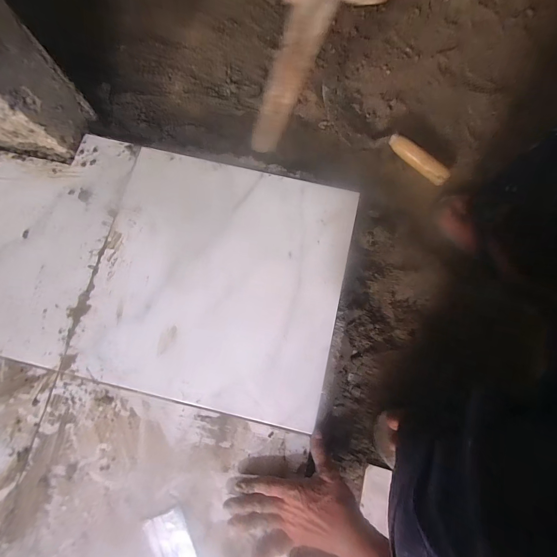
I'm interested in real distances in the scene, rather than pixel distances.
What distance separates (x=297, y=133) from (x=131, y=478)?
0.645 m

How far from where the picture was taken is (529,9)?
66.8 cm

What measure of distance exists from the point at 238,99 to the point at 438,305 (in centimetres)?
56.9

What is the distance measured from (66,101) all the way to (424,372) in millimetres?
738

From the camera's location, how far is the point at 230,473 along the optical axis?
43.1 cm

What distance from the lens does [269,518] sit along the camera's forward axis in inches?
15.90

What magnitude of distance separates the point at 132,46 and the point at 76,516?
2.869 feet

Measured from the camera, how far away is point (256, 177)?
523 mm

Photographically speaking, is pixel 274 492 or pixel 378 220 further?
pixel 378 220

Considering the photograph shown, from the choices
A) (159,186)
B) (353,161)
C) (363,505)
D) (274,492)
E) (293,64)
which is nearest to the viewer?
(293,64)

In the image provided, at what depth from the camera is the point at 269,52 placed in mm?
639

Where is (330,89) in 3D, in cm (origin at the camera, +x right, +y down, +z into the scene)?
(10.7, -39.1, 61.2)

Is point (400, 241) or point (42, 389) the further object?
point (400, 241)

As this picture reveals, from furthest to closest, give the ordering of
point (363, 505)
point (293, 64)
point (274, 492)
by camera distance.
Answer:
point (363, 505) > point (274, 492) > point (293, 64)

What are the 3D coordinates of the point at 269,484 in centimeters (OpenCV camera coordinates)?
(-1.2, 28.1, 40.5)

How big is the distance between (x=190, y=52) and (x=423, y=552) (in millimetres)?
845

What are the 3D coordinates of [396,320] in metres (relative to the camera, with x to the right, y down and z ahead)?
(0.206, 0.074, 0.520)

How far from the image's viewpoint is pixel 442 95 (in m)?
0.628

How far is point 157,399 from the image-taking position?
449mm

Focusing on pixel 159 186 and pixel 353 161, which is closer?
pixel 159 186

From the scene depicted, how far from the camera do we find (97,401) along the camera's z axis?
448 mm

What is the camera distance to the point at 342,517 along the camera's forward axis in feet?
1.224

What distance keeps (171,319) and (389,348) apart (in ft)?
1.197
